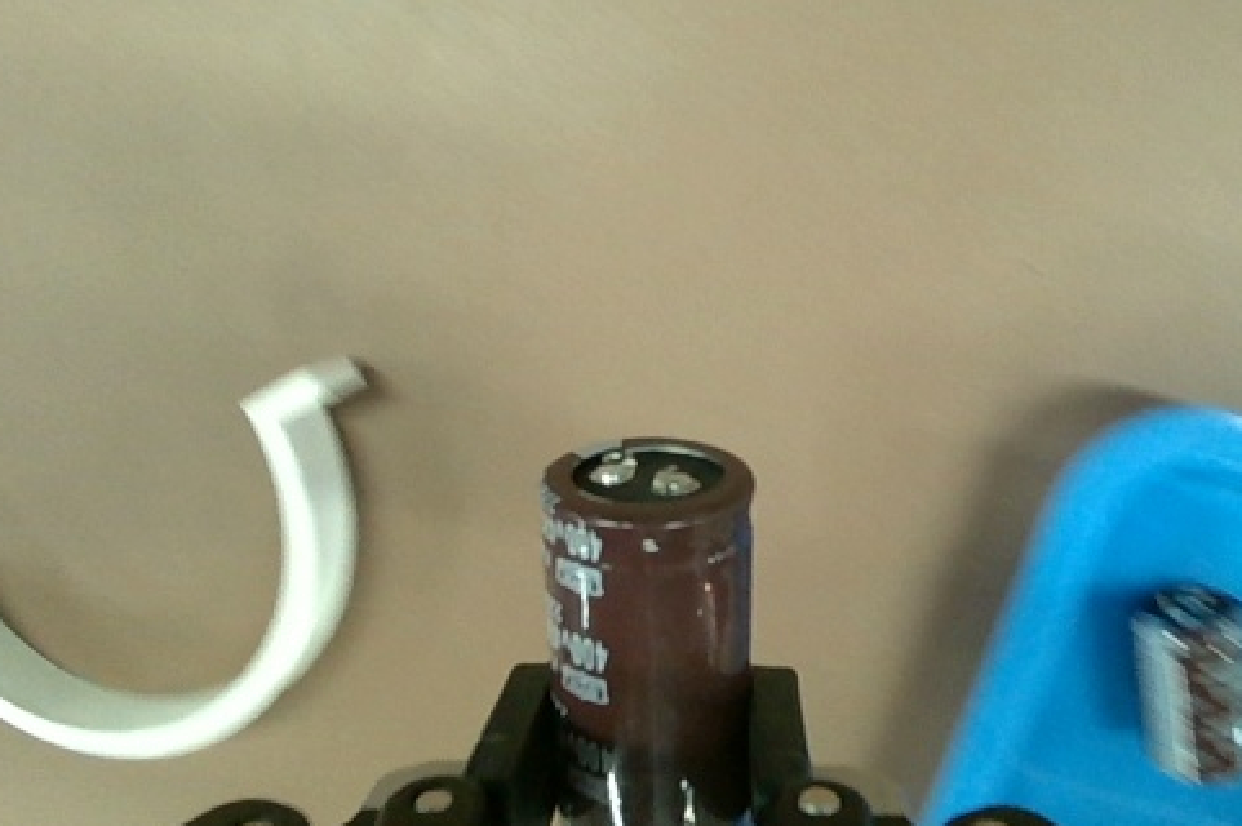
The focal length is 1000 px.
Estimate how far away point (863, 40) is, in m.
0.28
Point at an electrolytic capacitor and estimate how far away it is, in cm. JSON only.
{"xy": [641, 654], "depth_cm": 13.3}
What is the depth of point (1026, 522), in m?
0.30
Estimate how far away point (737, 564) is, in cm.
13.7
